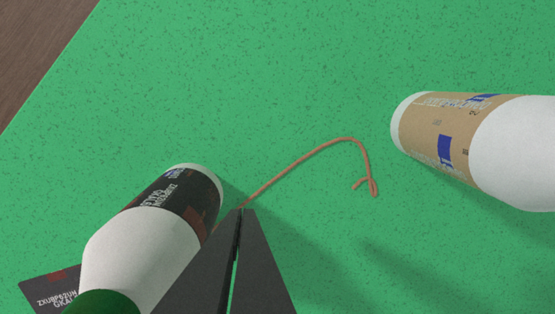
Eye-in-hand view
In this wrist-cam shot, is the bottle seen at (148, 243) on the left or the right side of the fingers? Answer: left
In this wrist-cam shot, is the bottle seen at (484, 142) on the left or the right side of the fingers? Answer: right
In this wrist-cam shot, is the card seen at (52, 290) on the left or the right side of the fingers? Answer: left
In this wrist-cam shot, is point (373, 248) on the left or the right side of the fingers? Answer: right
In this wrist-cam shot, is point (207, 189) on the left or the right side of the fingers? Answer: left
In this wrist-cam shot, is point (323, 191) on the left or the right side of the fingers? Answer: right
